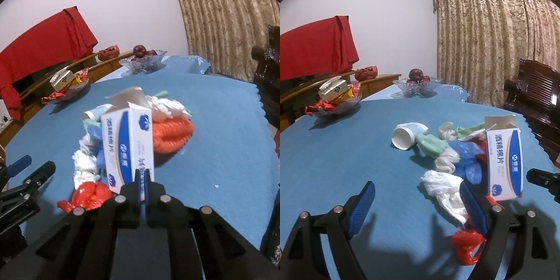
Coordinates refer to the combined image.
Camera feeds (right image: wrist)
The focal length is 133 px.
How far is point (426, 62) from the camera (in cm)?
202.5
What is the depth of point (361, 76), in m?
1.163
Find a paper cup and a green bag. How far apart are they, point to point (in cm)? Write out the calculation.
Paper cup: at (405, 136), depth ≈ 28.6 cm
Green bag: at (432, 145), depth ≈ 22.1 cm
Difference across the image ≈ 5.5 cm
Depth difference = 28.6 - 22.1 = 6.5 cm
Straight-line distance = sqrt(difference across the image^2 + depth difference^2) = sqrt(5.5^2 + 6.5^2) = 8.5 cm
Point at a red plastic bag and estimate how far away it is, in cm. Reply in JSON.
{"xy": [466, 243], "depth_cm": 10.7}
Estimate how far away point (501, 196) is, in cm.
15.4
